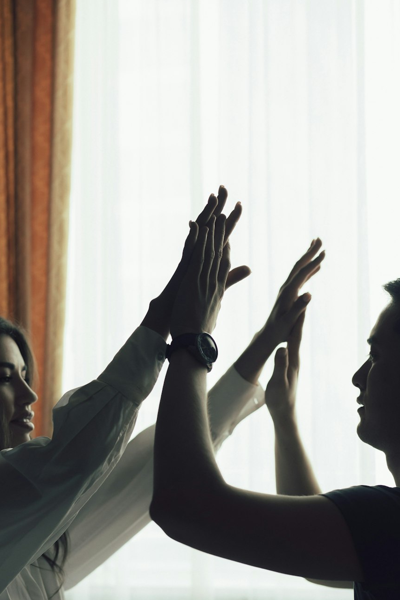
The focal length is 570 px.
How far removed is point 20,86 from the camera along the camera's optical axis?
2.39 m

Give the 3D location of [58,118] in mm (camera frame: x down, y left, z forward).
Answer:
(-735, 575, 2344)

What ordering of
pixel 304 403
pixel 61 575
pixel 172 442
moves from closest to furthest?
pixel 172 442
pixel 61 575
pixel 304 403

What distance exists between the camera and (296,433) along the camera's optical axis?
47.7 inches

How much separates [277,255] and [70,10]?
131 centimetres

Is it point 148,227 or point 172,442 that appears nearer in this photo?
point 172,442

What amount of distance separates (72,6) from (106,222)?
2.96ft

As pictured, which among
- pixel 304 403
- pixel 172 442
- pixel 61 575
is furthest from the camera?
pixel 304 403

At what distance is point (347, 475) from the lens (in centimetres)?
214

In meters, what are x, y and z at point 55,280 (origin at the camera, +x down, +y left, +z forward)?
(-0.08, 0.57, 2.28)

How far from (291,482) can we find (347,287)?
3.86 feet

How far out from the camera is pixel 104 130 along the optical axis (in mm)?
2339

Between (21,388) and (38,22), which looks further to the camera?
(38,22)

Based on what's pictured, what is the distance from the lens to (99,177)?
235cm

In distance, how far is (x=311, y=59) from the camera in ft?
7.52

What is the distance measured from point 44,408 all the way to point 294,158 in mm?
1383

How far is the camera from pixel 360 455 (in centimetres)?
212

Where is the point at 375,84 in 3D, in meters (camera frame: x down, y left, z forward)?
(-0.85, -0.70, 2.29)

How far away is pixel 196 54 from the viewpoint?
2.29m

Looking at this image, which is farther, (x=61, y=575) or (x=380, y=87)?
(x=380, y=87)

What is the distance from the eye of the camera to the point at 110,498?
1.21 metres

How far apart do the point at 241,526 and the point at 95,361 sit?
5.42 ft

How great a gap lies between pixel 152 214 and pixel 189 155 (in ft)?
0.93
